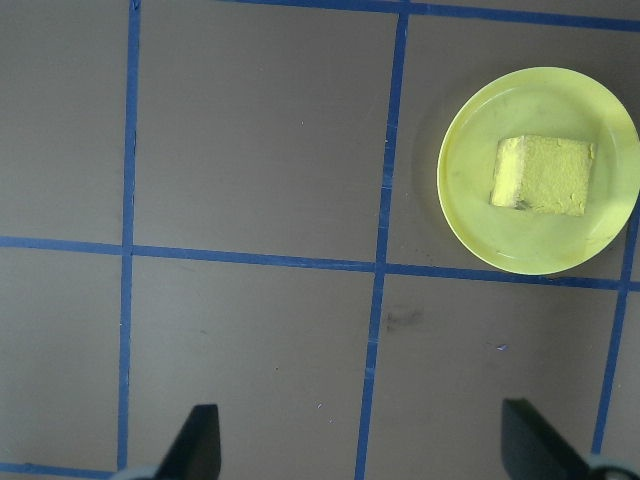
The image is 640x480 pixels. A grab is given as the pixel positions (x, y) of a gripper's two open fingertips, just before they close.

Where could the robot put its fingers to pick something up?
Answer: [[508, 132], [552, 224]]

